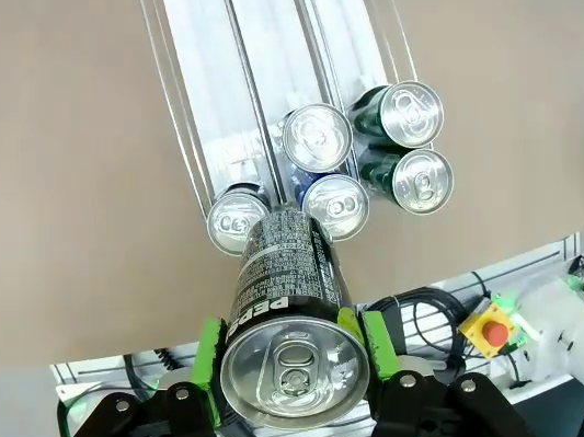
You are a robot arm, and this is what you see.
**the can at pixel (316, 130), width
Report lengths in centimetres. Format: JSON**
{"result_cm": 5.1}

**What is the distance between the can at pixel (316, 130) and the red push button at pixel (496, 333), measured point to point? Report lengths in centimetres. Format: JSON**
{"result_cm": 46.3}

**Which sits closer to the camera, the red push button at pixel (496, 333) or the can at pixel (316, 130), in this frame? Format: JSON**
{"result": "can"}

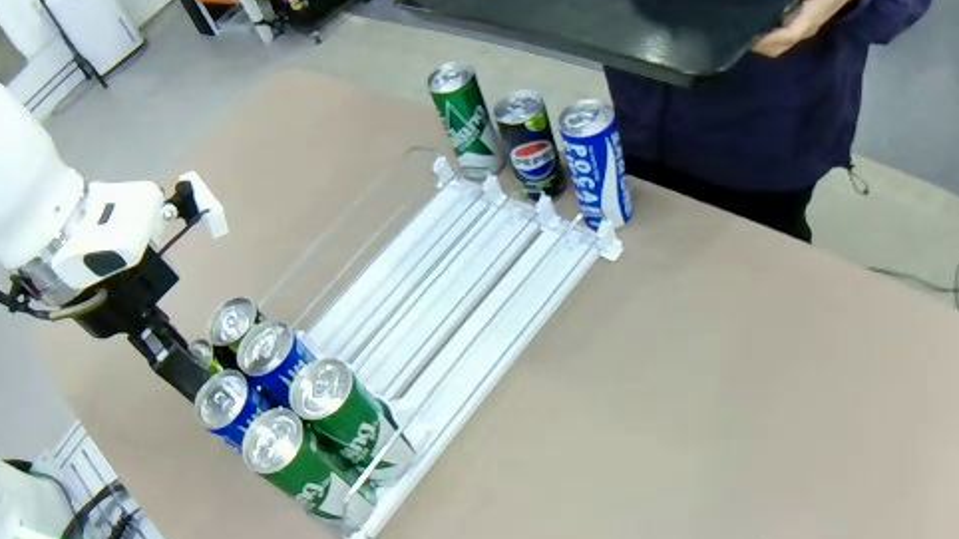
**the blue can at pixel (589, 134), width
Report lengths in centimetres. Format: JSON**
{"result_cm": 5.2}

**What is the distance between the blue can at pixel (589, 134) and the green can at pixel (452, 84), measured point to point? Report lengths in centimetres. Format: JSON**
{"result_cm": 18.0}

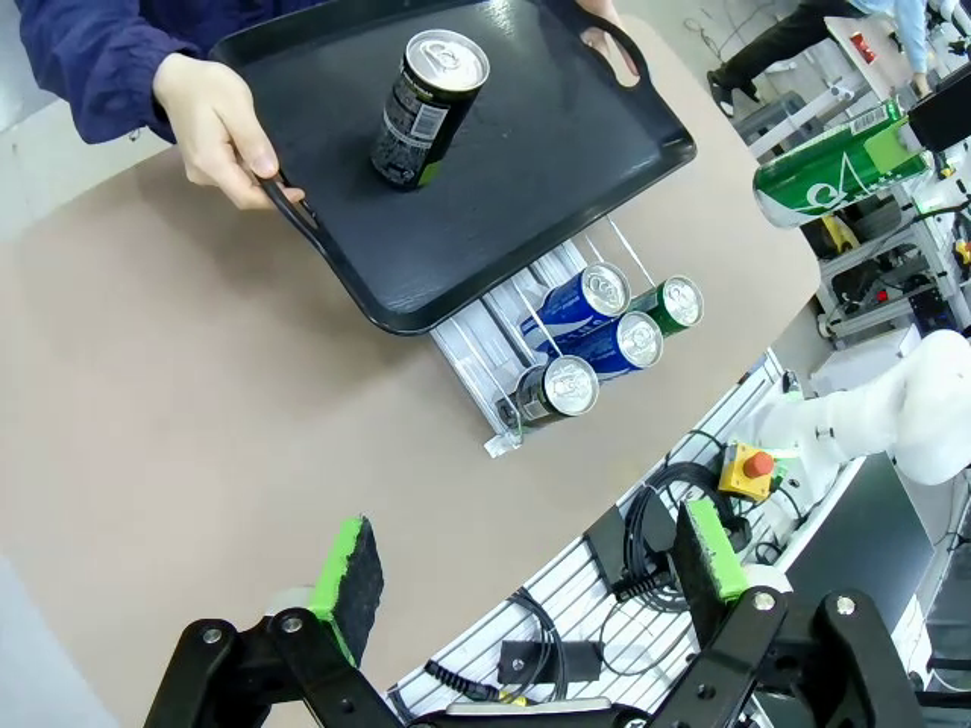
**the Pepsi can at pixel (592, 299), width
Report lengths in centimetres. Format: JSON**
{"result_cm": 5.0}

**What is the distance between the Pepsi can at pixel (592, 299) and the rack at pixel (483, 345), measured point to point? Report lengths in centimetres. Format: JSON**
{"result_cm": 14.4}

